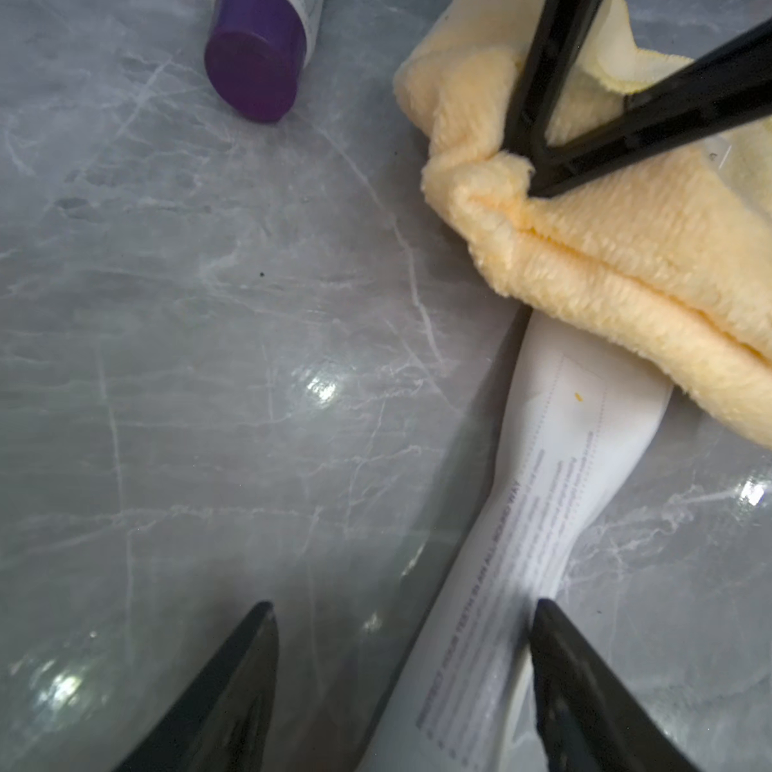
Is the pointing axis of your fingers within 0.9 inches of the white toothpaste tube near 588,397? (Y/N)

N

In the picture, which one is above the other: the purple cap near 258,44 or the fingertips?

the purple cap near 258,44

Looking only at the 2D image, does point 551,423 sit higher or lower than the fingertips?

higher

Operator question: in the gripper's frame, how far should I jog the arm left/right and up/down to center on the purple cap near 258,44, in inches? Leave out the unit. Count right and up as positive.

(-1.7, 4.4)

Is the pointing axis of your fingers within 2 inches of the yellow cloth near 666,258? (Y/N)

N

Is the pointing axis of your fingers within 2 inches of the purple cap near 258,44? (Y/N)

N

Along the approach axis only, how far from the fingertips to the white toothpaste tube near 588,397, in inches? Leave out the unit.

2.0

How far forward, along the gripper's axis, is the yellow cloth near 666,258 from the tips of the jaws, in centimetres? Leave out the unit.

4.3

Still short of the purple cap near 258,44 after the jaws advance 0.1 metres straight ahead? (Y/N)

N

